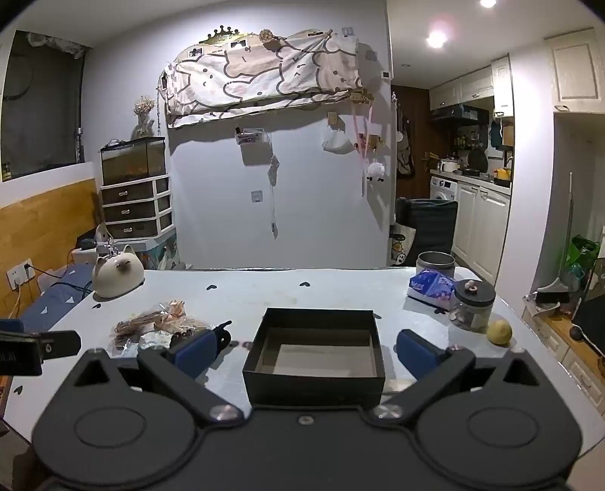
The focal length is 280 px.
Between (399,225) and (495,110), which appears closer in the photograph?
(399,225)

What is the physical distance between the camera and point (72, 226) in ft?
3.634

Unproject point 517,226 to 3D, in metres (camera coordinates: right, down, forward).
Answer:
(1.479, -0.251, 1.582)

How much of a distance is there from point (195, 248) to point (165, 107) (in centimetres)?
79.3

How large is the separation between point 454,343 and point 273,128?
1.174 metres

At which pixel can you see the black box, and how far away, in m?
[314,355], 0.487 m

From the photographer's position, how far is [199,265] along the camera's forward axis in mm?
1491

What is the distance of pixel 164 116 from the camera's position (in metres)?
1.175

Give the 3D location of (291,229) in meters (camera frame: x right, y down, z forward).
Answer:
(-0.087, -0.164, 1.416)

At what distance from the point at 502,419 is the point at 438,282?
0.625 meters

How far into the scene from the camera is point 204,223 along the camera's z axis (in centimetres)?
140.9

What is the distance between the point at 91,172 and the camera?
1.251 meters

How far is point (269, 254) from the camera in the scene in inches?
57.61

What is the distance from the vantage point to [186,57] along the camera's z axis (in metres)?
1.052

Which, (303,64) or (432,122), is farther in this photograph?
(432,122)

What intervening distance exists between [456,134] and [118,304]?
3.772m

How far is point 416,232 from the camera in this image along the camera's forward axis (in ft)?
4.753

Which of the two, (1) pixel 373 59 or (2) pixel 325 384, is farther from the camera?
(1) pixel 373 59
